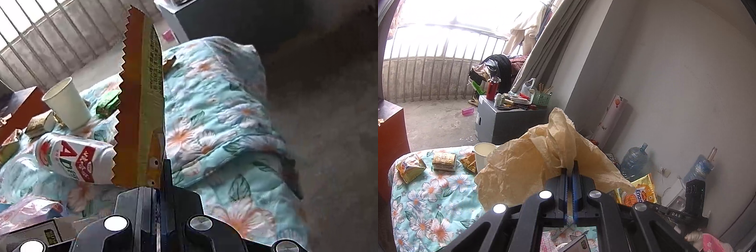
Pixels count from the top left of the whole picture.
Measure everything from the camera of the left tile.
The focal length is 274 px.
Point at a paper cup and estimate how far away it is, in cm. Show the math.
Position in the image: (68, 104)
Endpoints: (54, 115), (82, 98)
Size in pixels = √((82 - 54)² + (115 - 98)²) = 33 px
Physical size ≈ 6.2 cm
Depth = focal length × physical size / size in pixels = 274 × 6.2 / 33 = 51.5 cm
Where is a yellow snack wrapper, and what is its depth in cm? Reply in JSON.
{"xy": [139, 100], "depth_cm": 10.2}
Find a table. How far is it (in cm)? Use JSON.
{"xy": [225, 95], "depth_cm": 38.1}
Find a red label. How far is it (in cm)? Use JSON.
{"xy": [86, 164], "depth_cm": 33.9}
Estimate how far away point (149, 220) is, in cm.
8.8
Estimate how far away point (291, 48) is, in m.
1.162
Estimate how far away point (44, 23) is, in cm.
218.0
